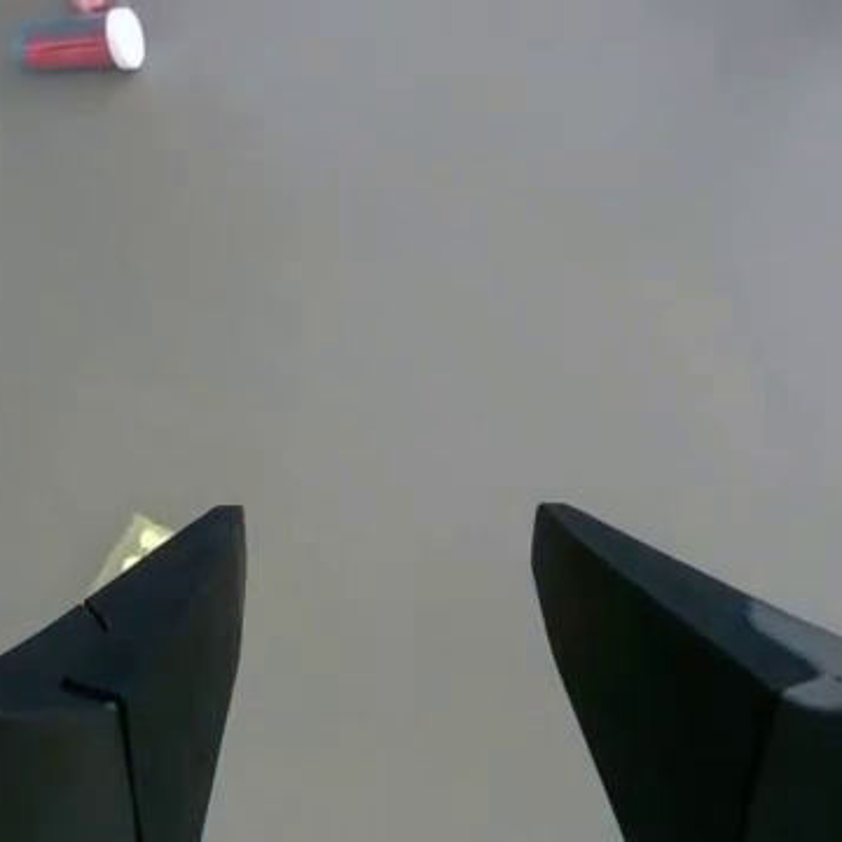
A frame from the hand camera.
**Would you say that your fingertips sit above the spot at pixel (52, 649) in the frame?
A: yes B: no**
A

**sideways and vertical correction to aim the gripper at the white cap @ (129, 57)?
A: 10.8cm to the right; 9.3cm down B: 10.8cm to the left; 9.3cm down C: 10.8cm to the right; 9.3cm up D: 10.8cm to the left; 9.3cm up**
D

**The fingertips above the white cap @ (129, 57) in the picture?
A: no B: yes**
A

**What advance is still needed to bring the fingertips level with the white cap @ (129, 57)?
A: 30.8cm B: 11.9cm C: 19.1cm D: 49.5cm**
A

